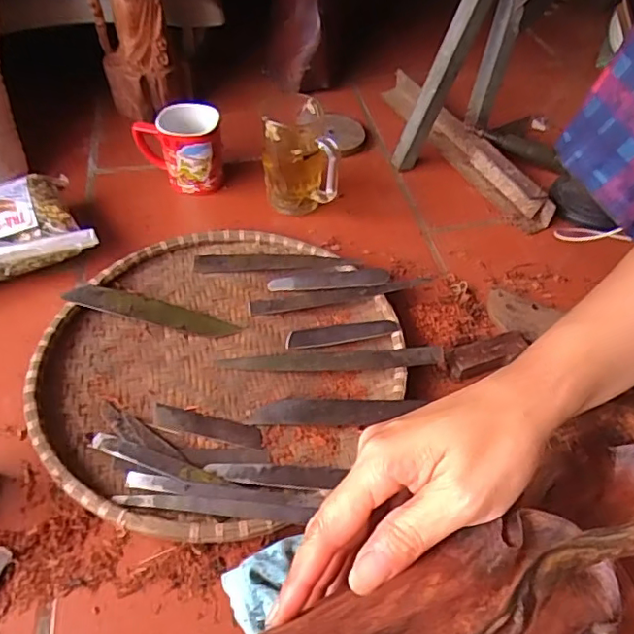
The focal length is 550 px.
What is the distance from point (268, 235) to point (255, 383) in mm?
194

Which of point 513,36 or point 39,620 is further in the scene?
point 513,36

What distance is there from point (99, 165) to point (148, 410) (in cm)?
41.1

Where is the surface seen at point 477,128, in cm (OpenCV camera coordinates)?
(22.0, -25.9, 74.5)

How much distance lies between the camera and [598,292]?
29.8cm

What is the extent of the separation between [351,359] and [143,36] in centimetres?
56.9

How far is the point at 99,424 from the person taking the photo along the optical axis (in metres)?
0.503

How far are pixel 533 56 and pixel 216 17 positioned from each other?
0.569m

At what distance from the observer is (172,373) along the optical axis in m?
0.544

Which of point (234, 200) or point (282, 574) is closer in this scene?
point (282, 574)

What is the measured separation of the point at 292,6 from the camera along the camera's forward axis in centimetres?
82.5

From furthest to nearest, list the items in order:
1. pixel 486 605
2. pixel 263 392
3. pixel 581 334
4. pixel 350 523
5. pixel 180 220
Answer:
pixel 180 220 → pixel 263 392 → pixel 581 334 → pixel 350 523 → pixel 486 605

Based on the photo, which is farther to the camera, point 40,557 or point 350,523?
point 40,557

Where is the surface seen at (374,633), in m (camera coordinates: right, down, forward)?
(0.021, 0.118, 0.208)

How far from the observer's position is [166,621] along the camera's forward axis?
0.409 meters

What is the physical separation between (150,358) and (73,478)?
0.468 feet

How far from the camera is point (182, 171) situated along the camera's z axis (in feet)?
2.289

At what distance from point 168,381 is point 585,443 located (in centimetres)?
37.2

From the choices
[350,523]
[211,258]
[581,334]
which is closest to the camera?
[350,523]

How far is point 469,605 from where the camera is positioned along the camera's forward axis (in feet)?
0.705

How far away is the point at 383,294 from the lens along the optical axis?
576mm

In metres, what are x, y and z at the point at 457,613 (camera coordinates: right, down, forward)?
(0.054, 0.113, 0.213)

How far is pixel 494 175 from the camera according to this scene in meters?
0.722
